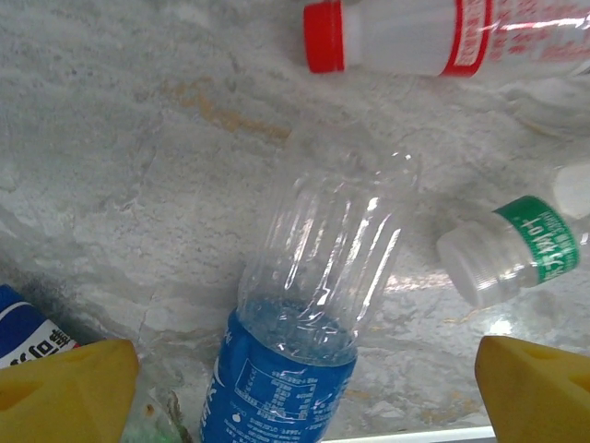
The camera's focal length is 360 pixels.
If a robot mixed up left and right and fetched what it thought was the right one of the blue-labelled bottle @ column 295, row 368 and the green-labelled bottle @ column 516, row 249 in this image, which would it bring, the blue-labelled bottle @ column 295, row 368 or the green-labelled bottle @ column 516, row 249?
The blue-labelled bottle.

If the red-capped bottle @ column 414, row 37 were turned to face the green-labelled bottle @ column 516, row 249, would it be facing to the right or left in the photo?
Right.

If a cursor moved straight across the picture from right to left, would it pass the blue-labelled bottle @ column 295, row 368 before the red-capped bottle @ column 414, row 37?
No.

